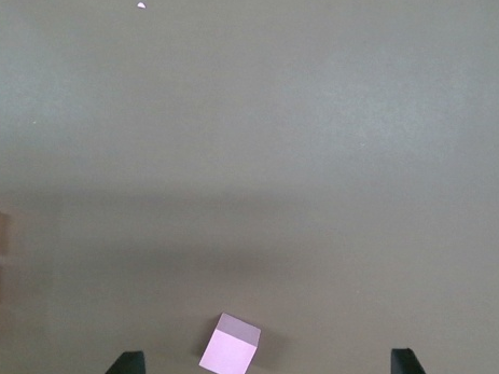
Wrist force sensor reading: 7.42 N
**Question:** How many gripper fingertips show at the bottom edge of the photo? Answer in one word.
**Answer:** Two

**Question:** How far in front of the end effector tip, along its axis, is the loose pink cube at (230, 349) in cm?
**Answer:** About 38.9 cm

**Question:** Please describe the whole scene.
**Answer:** The camera looks down on a mostly bare, grey-brown surface with soft shadows and a faint sheen. A pink block sits near the bottom, with dark gripper tips on either side of it at the bottom edge. A small pale speck is near the top, and part of something brownish shows at the left edge.

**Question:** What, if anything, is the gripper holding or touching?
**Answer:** Nothing; it's empty.

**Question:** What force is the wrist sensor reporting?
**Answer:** The wrist sensor is reporting 7.42 N.

